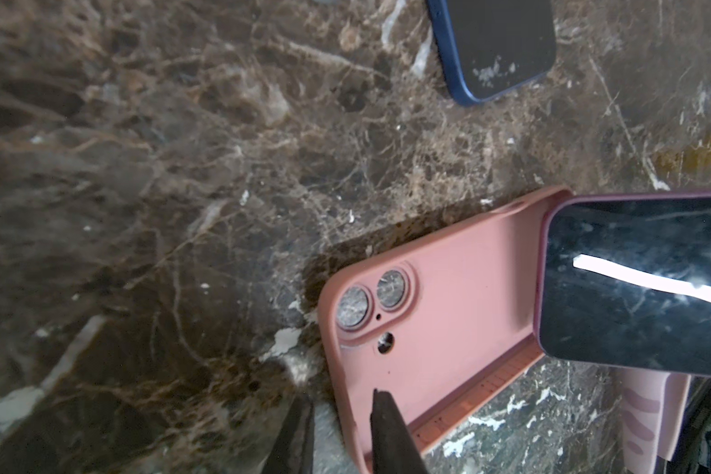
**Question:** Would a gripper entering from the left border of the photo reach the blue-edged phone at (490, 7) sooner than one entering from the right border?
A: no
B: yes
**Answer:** A

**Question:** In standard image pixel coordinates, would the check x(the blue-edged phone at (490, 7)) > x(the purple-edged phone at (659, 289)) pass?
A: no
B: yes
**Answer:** A

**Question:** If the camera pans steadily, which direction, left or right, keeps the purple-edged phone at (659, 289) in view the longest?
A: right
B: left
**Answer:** A

